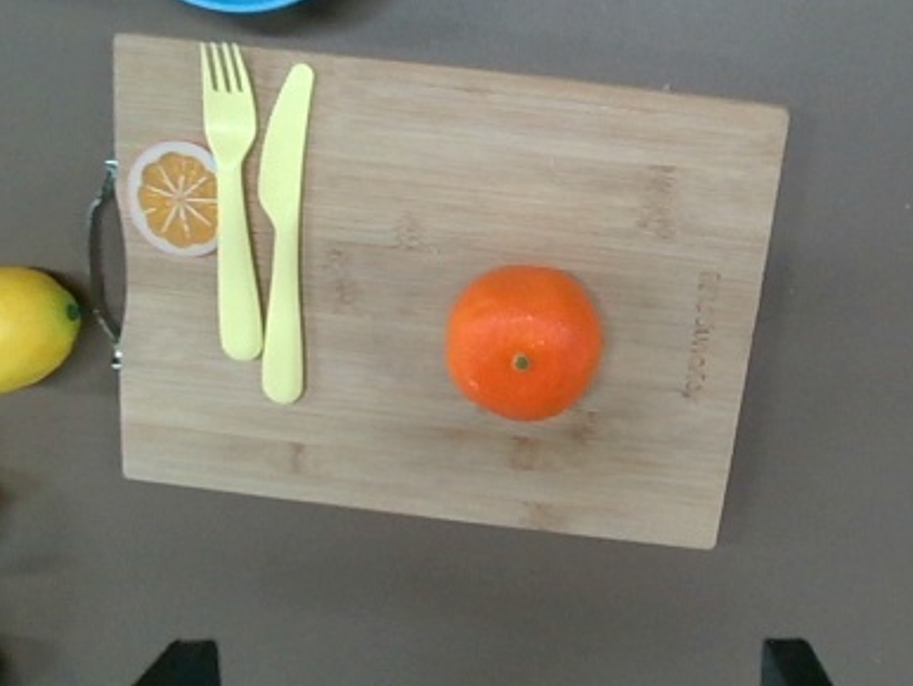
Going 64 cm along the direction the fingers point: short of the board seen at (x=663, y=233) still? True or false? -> false
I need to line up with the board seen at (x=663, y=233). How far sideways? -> 6.5 cm right
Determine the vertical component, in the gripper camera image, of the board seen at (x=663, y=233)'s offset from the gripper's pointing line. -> 7.6 cm up
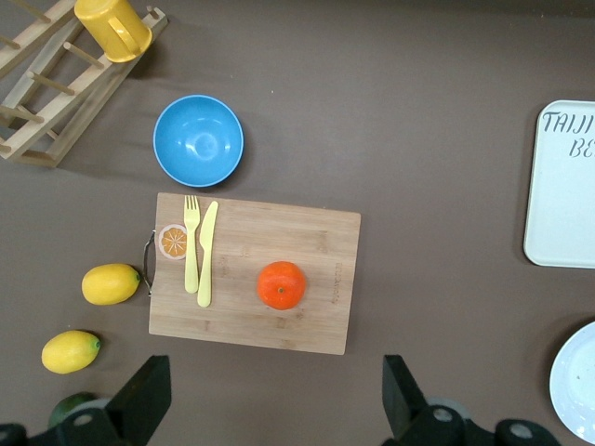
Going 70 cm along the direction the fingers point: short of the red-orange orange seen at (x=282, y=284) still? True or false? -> false
